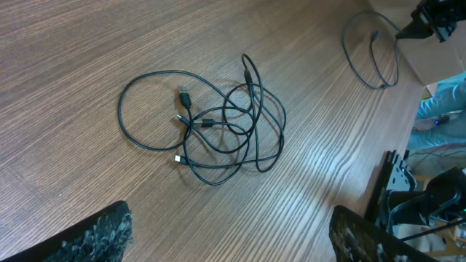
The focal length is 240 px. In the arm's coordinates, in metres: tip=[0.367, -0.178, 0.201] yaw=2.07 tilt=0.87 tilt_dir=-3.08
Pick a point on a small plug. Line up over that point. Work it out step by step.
Small plug: pixel (185, 98)
Where the gripper would land: (148, 208)
Error right in the image ≈ 0.030 m
Error up in the image ≈ 0.145 m
Image right, in the arm's axes = (cos(yaw), sin(yaw)) = (cos(2.07), sin(2.07)) = (-0.479, 0.878)
Image up, in the arm's axes = (-sin(yaw), cos(yaw)) = (-0.878, -0.479)
Move = error right · image right + error up · image up = 0.030 · (-0.479, 0.878) + 0.145 · (-0.878, -0.479) = (-0.142, -0.043) m
New position = tip + move = (0.367, -0.178) + (-0.142, -0.043) = (0.225, -0.221) m
Distance to move = √((-0.142)² + (-0.043)²) = 0.148 m
Lined up before moving (within 0.02 m)? 0.148 ≥ 0.02, so no
